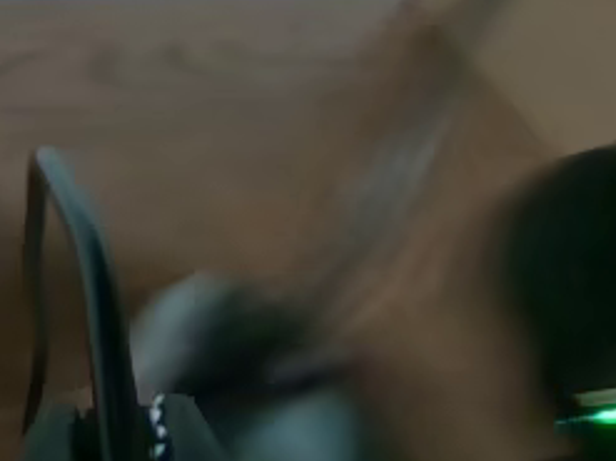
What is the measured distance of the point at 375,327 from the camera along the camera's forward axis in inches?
24.52

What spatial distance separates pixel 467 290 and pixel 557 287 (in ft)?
1.844

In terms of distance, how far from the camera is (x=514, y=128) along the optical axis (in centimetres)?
98.2

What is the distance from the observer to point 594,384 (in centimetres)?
15.1

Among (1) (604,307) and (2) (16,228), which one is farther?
(2) (16,228)

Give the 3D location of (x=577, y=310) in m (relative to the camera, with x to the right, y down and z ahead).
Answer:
(0.047, 0.014, 0.163)

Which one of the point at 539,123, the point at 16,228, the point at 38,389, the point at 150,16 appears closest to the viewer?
the point at 38,389

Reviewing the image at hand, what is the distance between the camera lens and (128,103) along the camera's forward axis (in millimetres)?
612

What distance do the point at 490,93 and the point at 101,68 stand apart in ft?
1.753

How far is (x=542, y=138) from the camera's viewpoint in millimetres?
1010

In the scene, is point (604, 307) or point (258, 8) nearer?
point (604, 307)

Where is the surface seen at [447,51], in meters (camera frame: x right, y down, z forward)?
(0.162, -0.218, 1.022)

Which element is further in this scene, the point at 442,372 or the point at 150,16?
the point at 150,16

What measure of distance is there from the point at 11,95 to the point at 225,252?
188 millimetres

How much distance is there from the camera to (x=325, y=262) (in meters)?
0.635

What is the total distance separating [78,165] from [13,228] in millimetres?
81

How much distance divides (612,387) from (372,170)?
0.609m

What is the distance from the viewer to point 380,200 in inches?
28.75

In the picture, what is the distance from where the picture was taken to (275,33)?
31.97 inches

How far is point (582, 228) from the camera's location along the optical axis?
0.175 meters

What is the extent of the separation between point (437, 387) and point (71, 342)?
0.282 m

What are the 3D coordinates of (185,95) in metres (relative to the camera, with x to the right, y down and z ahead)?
(-0.101, -0.111, 0.660)

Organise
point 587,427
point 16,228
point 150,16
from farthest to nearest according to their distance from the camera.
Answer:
point 150,16 → point 16,228 → point 587,427
